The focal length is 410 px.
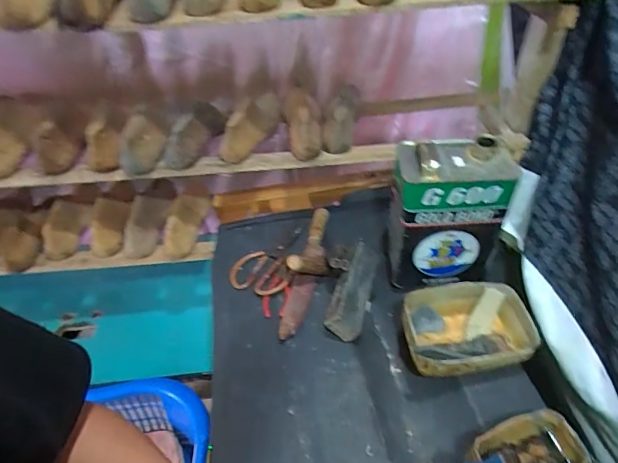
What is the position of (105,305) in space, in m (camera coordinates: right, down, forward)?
(-0.495, 0.182, 1.048)

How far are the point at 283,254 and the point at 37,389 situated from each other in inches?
19.60

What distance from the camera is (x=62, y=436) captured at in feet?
1.126

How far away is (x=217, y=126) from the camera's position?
74.5cm

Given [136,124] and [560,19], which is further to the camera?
[136,124]

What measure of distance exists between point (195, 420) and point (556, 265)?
0.769 metres

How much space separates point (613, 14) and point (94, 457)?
840 mm

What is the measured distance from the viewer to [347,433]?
1.827ft

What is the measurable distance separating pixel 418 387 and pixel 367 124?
797mm

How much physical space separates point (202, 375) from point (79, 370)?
1.866 feet

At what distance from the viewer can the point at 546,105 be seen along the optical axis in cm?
70.7

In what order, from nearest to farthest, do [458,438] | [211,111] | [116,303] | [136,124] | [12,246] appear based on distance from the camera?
[458,438], [136,124], [211,111], [12,246], [116,303]

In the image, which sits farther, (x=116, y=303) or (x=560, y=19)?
(x=116, y=303)

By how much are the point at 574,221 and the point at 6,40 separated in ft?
3.540

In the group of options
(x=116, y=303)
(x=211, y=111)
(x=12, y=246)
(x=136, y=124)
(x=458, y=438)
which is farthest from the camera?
(x=116, y=303)

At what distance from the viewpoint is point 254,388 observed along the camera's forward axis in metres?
0.604

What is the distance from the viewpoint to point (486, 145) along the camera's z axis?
60.4cm

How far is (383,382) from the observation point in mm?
630

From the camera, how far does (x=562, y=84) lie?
674 millimetres

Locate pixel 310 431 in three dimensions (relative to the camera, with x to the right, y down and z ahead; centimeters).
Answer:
(0.3, 27.2, 56.2)

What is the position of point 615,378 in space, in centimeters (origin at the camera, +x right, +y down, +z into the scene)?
(47.3, 22.6, 60.3)

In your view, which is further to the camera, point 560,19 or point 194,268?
point 194,268

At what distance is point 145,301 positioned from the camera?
3.471ft
